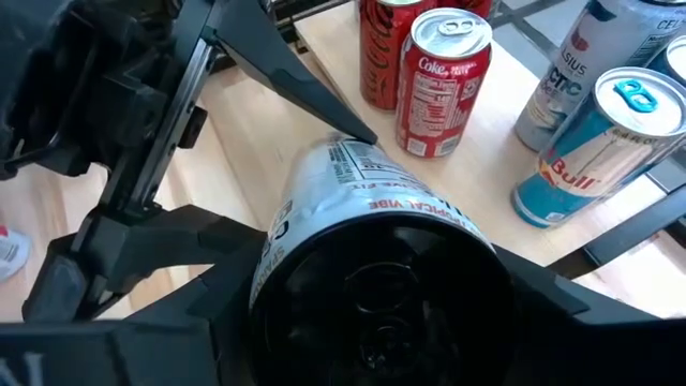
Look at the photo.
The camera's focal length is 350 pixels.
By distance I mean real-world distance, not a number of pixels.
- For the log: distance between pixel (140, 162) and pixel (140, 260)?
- 40 mm
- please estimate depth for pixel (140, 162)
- 143 mm
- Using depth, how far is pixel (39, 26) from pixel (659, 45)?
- 312 mm
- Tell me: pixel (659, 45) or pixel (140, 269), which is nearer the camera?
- pixel (140, 269)
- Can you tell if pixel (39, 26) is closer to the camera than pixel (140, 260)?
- yep
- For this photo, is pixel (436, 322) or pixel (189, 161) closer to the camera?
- pixel (436, 322)
